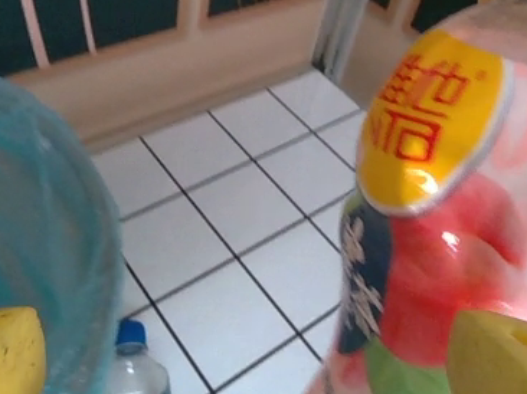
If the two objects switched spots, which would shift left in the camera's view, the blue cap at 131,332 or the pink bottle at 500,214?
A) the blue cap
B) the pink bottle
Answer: B
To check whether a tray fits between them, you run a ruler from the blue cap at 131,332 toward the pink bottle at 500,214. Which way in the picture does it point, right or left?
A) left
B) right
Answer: B
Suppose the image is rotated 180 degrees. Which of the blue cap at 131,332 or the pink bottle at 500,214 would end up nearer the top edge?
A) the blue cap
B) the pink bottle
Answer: A
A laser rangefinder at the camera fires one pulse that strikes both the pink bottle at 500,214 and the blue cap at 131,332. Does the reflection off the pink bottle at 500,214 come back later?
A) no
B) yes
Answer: A
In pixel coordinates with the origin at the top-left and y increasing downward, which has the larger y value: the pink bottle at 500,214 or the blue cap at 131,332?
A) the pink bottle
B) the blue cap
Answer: B
